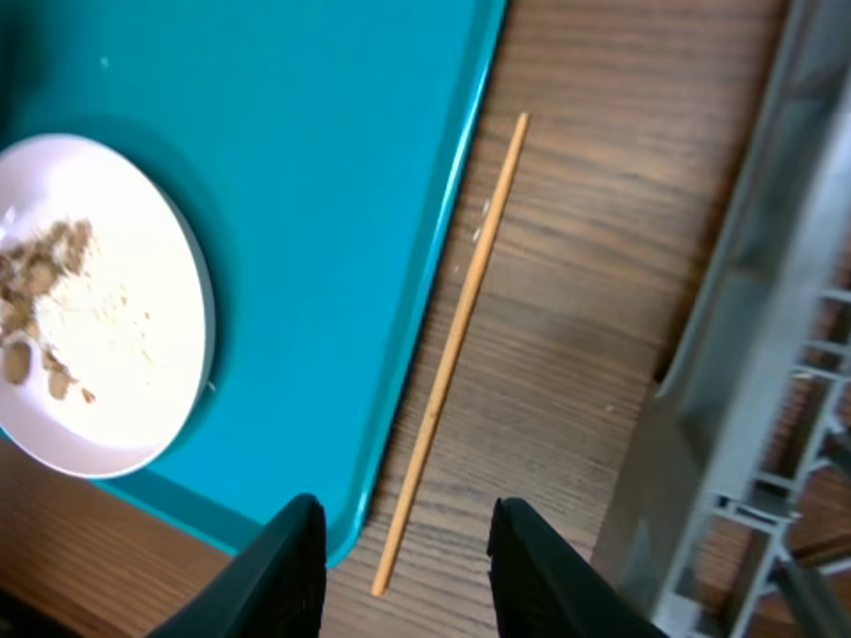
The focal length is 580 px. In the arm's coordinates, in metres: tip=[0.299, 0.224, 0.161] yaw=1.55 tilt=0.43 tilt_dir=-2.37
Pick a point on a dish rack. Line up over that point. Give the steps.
Dish rack: at (837, 357)
Going straight down, the gripper lands at: (528, 350)
Gap right in the image ≈ 0.109 m
Gap up in the image ≈ 0.008 m
Image right, in the arm's axes = (cos(yaw), sin(yaw)) = (cos(1.55), sin(1.55)) = (0.021, 1.000)
Image up, in the arm's axes = (-sin(yaw), cos(yaw)) = (-1.000, 0.021)
Move = gap right × image right + gap up × image up = 0.109 × (0.021, 1.000) + 0.008 × (-1.000, 0.021) = (-0.006, 0.109) m
Goal = tip + move = (0.299, 0.224) + (-0.006, 0.109) = (0.293, 0.333) m
Distance to move = √((-0.006)² + 0.109²) = 0.109 m
Lined up before the move (within 0.02 m)? 0.109 ≥ 0.02, so no
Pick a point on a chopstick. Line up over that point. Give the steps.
Chopstick: at (451, 346)
Going straight down, the gripper lands at: (528, 350)
Gap right in the image ≈ -0.035 m
Gap up in the image ≈ -0.001 m
Image right, in the arm's axes = (cos(yaw), sin(yaw)) = (cos(1.55), sin(1.55)) = (0.021, 1.000)
Image up, in the arm's axes = (-sin(yaw), cos(yaw)) = (-1.000, 0.021)
Move = gap right × image right + gap up × image up = -0.035 × (0.021, 1.000) + (-0.001) × (-1.000, 0.021) = (0.000, -0.035) m
Goal = tip + move = (0.299, 0.224) + (0.000, -0.035) = (0.299, 0.189) m
Distance to move = √(0.000² + (-0.035)²) = 0.035 m
Lined up before the move (within 0.02 m)? 0.035 ≥ 0.02, so no
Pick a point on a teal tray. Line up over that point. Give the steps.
Teal tray: at (325, 178)
Going straight down, the gripper lands at: (528, 350)
Gap right in the image ≈ -0.098 m
Gap up in the image ≈ 0.076 m
Image right, in the arm's axes = (cos(yaw), sin(yaw)) = (cos(1.55), sin(1.55)) = (0.021, 1.000)
Image up, in the arm's axes = (-sin(yaw), cos(yaw)) = (-1.000, 0.021)
Move = gap right × image right + gap up × image up = -0.098 × (0.021, 1.000) + 0.076 × (-1.000, 0.021) = (-0.078, -0.096) m
Goal = tip + move = (0.299, 0.224) + (-0.078, -0.096) = (0.221, 0.128) m
Distance to move = √((-0.078)² + (-0.096)²) = 0.124 m
Lined up before the move (within 0.02 m)? 0.124 ≥ 0.02, so no
